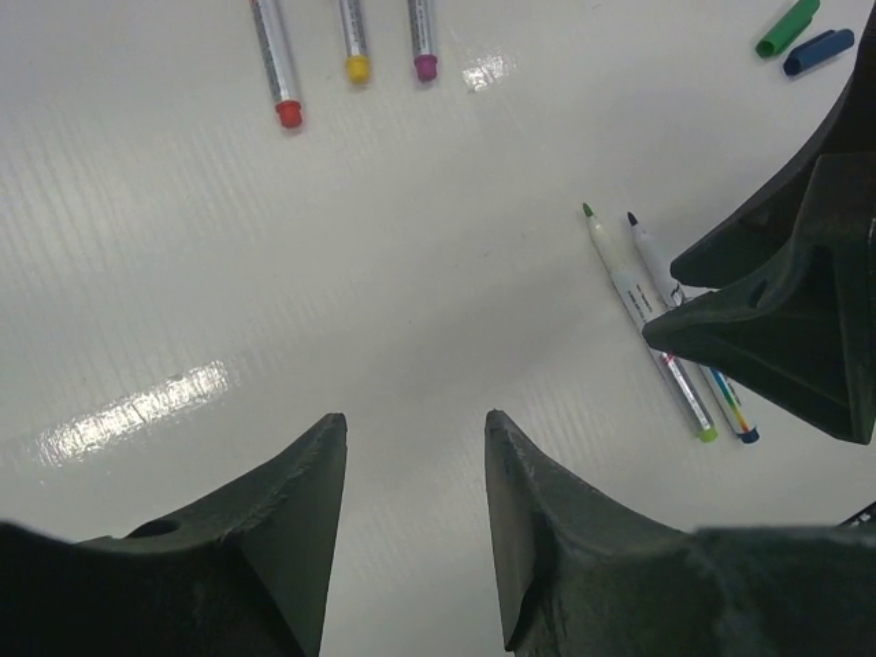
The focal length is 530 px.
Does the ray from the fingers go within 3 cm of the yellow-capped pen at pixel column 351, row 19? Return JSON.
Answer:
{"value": false}
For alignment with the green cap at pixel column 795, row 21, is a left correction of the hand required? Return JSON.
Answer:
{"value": false}
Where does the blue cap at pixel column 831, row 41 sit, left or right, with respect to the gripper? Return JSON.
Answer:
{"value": "right"}
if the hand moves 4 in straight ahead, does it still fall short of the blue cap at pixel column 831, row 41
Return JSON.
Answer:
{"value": true}
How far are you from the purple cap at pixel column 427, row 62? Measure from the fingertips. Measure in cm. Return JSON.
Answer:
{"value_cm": 16.8}
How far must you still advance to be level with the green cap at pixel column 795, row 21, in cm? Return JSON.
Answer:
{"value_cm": 23.5}
